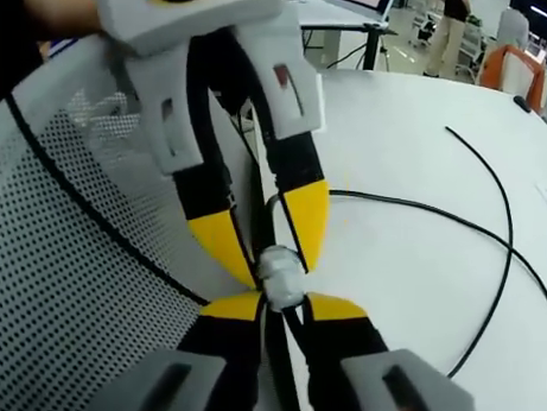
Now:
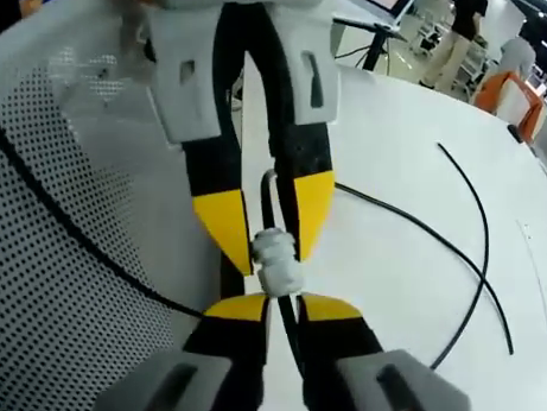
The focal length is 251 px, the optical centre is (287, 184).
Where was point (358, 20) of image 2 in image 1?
[347, 23]
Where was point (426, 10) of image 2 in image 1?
[416, 0]
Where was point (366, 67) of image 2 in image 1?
[365, 67]
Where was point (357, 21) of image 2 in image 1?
[346, 25]
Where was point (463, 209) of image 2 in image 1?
[480, 187]
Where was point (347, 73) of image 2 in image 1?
[347, 77]
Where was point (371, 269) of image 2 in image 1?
[396, 257]
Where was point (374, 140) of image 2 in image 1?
[382, 136]
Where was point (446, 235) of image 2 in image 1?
[466, 215]
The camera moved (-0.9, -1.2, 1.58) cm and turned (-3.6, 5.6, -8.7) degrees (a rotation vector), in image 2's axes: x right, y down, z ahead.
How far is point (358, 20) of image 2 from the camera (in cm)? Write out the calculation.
In image 1: (347, 23)
Lens distortion: too large to triangulate
Estimated depth ≈ 42.2 cm
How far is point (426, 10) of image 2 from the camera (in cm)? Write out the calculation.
In image 1: (416, 0)
Lens distortion: too large to triangulate
Estimated depth ≈ 370.4 cm
